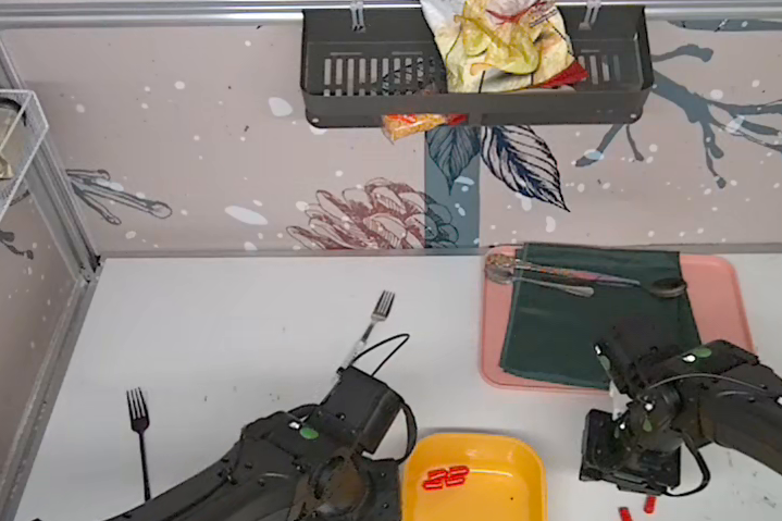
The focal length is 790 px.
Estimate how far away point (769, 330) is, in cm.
112.9
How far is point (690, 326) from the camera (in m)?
1.13
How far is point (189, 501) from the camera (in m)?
0.53
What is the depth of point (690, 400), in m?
0.65
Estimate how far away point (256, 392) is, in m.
1.07
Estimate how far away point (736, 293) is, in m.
1.17
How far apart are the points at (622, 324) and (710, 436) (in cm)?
14.5
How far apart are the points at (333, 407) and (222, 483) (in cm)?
16.4
